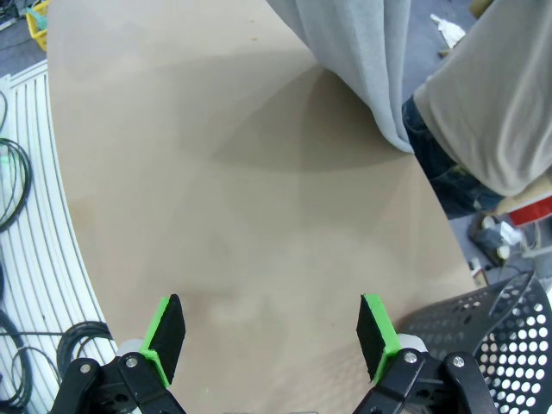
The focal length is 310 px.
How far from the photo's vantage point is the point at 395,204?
520mm

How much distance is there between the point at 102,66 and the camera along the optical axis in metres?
0.46

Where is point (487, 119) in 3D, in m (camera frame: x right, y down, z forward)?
(0.368, -0.170, 0.439)

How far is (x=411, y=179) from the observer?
1.785 feet

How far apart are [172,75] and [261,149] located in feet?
0.69

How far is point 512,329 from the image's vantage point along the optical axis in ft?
1.18

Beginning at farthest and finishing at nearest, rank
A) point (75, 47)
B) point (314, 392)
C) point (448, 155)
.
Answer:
point (448, 155), point (75, 47), point (314, 392)

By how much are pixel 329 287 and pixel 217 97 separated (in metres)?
0.36

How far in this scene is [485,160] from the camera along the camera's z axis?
499 millimetres

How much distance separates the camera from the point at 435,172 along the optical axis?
24.67 inches

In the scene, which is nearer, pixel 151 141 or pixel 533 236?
pixel 151 141

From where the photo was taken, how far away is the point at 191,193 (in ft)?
1.46

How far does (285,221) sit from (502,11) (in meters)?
0.49

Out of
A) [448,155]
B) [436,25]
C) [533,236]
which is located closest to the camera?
[448,155]

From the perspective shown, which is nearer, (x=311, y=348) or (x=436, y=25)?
(x=311, y=348)

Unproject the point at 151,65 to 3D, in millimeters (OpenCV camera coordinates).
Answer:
(-222, -270, 483)

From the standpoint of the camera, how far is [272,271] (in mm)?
444

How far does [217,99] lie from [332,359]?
0.45 meters

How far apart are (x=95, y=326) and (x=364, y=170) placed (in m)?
0.56

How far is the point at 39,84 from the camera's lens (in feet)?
1.83

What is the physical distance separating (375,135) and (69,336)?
67.9 cm

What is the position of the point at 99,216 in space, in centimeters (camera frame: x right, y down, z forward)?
(-25.4, -0.1, 40.4)
